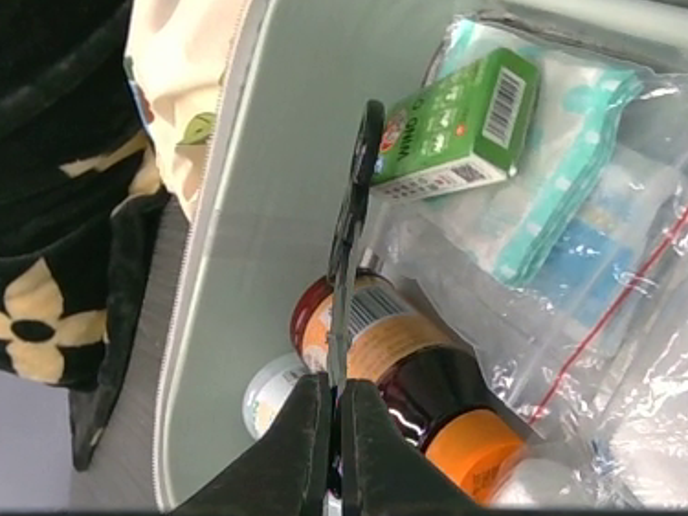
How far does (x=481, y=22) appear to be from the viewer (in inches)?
9.51

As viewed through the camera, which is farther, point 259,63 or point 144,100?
point 144,100

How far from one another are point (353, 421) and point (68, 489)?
2.965ft

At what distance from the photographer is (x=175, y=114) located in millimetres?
353

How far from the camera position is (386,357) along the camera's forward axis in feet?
0.739

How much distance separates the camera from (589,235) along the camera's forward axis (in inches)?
7.43

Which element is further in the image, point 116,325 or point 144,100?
point 116,325

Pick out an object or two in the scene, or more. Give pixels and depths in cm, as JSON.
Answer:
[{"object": "green box", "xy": [459, 125], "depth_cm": 20.5}, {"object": "brown bottle", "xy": [432, 395], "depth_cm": 21.6}]

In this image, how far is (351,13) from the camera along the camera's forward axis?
0.803 ft

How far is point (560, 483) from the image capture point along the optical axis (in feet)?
0.602

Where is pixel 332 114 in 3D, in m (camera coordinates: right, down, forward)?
(-0.004, -0.052, 0.266)

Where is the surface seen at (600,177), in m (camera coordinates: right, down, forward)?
(0.067, -0.021, 0.189)

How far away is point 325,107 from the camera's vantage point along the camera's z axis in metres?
0.262

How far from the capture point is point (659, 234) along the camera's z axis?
0.173 m

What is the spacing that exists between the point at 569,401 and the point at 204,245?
0.471ft

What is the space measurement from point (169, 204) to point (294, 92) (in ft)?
1.131

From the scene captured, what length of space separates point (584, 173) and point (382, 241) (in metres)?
0.111

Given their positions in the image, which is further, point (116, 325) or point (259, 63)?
point (116, 325)
